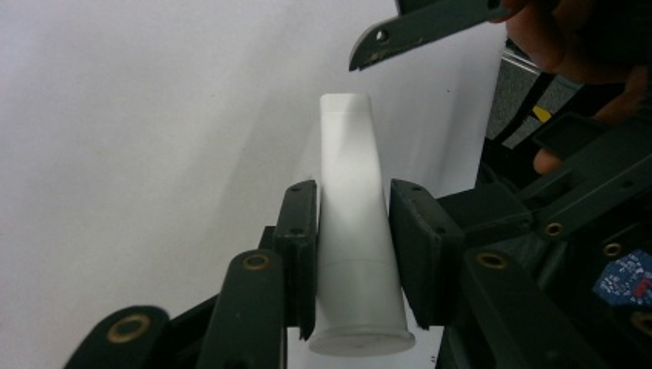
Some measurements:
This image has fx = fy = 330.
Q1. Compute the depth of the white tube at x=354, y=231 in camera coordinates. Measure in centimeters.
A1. 7.8 centimeters

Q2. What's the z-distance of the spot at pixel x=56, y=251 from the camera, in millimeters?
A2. 139 millimeters

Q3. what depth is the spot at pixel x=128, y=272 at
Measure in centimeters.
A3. 14.3 centimeters

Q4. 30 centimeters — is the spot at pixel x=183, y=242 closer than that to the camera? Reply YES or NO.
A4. YES

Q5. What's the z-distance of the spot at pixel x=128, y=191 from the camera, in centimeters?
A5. 15.2 centimeters

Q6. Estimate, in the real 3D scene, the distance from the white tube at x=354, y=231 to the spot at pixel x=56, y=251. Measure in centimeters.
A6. 13.5 centimeters

